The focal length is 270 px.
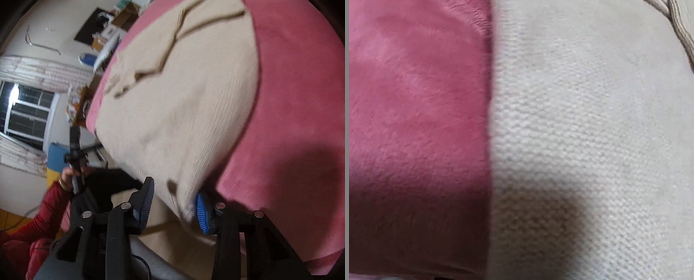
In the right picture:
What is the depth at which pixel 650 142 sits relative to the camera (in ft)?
0.31

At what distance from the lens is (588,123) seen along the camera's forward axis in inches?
3.20

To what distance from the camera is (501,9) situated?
92mm

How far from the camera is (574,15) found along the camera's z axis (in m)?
0.11

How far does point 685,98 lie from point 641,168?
0.07 m

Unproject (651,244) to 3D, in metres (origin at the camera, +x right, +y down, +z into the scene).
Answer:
(0.044, 0.031, 0.076)

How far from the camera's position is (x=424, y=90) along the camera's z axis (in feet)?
0.24

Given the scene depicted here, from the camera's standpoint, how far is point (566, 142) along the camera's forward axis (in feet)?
0.25

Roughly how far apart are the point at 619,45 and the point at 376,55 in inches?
3.92

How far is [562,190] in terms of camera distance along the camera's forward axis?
70mm

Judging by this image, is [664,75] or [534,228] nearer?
[534,228]

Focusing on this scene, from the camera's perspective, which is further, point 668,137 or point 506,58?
point 668,137

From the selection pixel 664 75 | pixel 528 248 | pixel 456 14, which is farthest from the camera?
pixel 664 75

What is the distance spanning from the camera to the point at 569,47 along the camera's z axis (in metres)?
0.10

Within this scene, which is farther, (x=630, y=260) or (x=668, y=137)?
(x=668, y=137)

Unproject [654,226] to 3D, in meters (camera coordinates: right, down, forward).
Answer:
(0.045, 0.026, 0.079)

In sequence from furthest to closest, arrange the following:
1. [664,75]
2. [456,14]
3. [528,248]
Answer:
1. [664,75]
2. [456,14]
3. [528,248]

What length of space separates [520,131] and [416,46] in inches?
1.76

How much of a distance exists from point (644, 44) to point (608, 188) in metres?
0.09

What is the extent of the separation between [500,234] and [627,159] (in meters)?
0.05

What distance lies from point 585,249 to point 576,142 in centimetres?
3.0

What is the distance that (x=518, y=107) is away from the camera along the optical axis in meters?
0.07

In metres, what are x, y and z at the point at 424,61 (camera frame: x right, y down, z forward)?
(-0.029, -0.026, 0.078)
